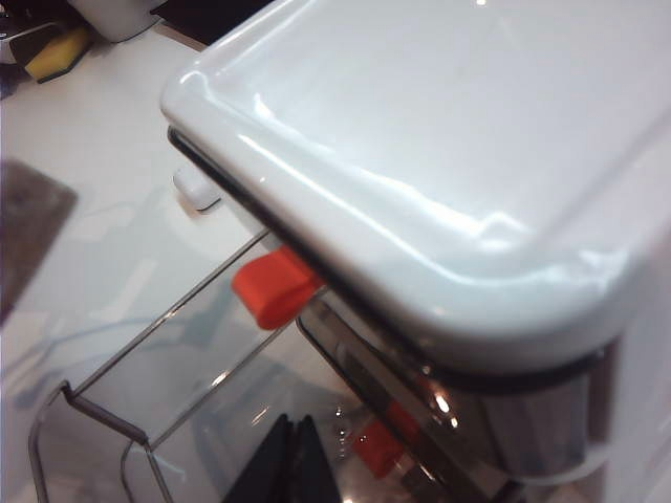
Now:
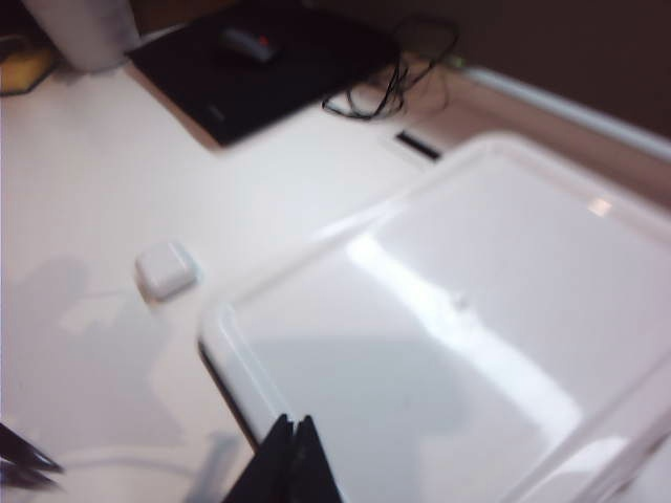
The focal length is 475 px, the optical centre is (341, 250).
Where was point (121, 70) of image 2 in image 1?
[150, 31]
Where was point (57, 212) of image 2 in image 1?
[99, 160]
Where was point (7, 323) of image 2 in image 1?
[59, 262]
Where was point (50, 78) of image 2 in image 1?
[88, 54]
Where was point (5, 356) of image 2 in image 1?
[58, 291]
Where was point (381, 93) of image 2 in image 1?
out of view
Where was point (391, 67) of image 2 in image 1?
out of view
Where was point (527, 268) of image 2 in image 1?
out of view
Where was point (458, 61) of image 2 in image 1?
out of view
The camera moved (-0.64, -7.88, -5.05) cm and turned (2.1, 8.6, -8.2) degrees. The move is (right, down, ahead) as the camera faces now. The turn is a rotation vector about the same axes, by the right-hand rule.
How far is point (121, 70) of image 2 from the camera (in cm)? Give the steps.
Match in image 1: (150, 31)
Lens distortion: small
Without the rotation = (150, 31) rotated by (-2.1, -8.6, 8.2) degrees = (101, 6)
Disparity in y = 6 − 70 = -64 px
Pixels from centre = 6 − 250 = -244 px
Depth = (focal length × move down − pixels from centre × move ahead) ÷ disparity = (475 × (-7.88) − (-244) × (-5.05)) ÷ (-64) = (-3743 − 1232.2) ÷ (-64) = -4975.2 ÷ (-64) = 77.7 cm
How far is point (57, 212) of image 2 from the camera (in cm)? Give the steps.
Match in image 1: (99, 160)
Lens distortion: small
Without the rotation = (99, 160) rotated by (-2.1, -8.6, 8.2) degrees = (20, 129)
Disparity in y = 129 − 212 = -83 px
Pixels from centre = 129 − 250 = -121 px
Depth = (focal length × move down − pixels from centre × move ahead) ÷ disparity = (475 × (-7.88) − (-121) × (-5.05)) ÷ (-83) = (-3743 − 611.05) ÷ (-83) = -4354.05 ÷ (-83) = 52.5 cm
